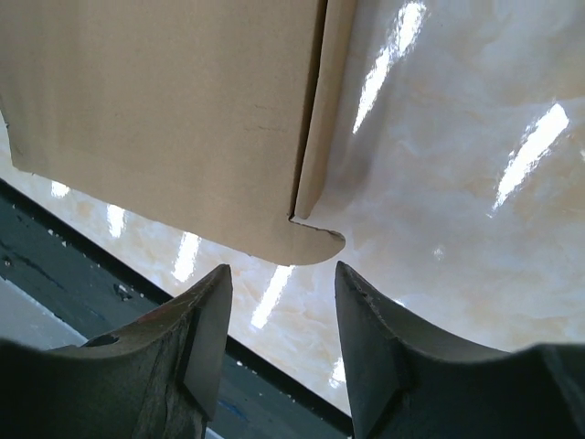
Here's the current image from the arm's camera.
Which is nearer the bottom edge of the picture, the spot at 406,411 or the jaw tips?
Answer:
the spot at 406,411
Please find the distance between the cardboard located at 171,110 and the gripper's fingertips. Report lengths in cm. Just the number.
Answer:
8.9
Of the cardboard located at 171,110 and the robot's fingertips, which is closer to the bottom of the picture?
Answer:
the robot's fingertips
